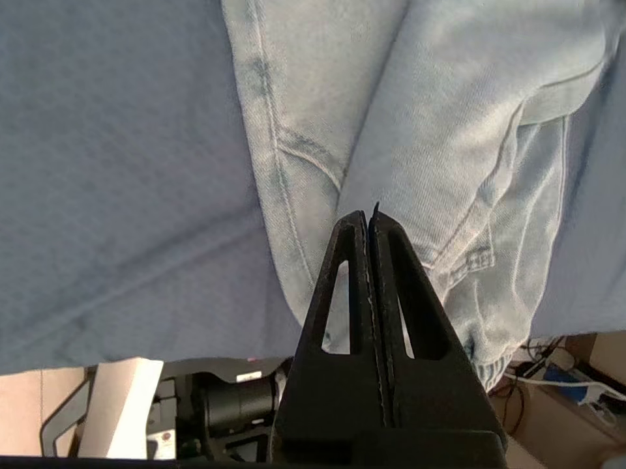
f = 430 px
<question>What depth would a depth sensor at the camera report for the garment at (433, 130)?</question>
<answer>23.6 centimeters</answer>
<question>The surface at (132, 127) and the surface at (319, 178): which is further from the camera?</question>
<answer>the surface at (319, 178)</answer>
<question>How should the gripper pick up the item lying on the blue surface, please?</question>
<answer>Pinch a raised fold or a thick seam gently and lift slowly, so that it doesn't drag the cloth underneath along with it.</answer>
<question>Would you say the surface at (144, 349) or the surface at (124, 154) is farther from the camera?</question>
<answer>the surface at (144, 349)</answer>
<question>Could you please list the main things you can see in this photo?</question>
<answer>A light blue garment lies on a darker blue cloth-like surface, with black gripper fingers in front, dark equipment below and some cables at the lower right.</answer>
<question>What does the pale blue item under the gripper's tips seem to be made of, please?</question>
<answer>Light-wash denim</answer>
<question>Need depth of the surface at (552, 273) from the camera.</question>
<answer>40.5 centimeters</answer>
